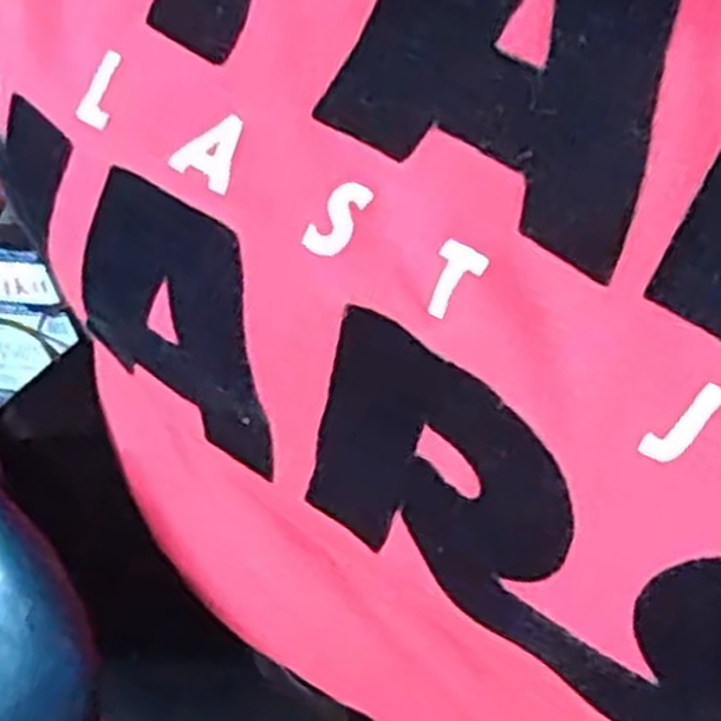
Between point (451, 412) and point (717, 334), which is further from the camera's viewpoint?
point (451, 412)

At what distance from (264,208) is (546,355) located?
5.5cm

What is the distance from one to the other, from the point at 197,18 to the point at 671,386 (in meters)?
0.100

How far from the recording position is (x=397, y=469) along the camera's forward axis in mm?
172

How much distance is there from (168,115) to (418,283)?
0.180 feet

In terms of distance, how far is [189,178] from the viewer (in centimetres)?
17.3

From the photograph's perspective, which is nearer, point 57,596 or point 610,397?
point 610,397

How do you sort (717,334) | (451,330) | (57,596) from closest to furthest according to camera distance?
(717,334) < (451,330) < (57,596)

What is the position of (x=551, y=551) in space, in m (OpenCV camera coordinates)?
(0.030, 0.030, 0.151)

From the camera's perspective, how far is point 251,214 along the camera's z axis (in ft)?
0.555

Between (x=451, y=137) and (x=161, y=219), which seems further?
(x=161, y=219)

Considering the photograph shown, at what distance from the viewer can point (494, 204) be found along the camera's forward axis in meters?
0.150

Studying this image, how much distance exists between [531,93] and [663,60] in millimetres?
19

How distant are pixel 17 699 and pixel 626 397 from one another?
17.9 centimetres

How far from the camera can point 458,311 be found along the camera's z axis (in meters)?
0.153

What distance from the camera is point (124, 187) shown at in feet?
0.593

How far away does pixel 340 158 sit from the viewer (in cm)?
16.3

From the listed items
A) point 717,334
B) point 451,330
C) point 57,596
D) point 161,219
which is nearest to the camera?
point 717,334

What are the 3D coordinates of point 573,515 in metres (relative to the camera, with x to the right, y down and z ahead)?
(0.032, 0.024, 0.145)

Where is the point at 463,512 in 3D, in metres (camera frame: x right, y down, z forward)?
(0.017, 0.026, 0.163)

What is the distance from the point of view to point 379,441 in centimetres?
17.3

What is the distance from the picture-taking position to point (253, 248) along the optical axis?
16.9 cm

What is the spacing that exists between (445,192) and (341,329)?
0.093ft
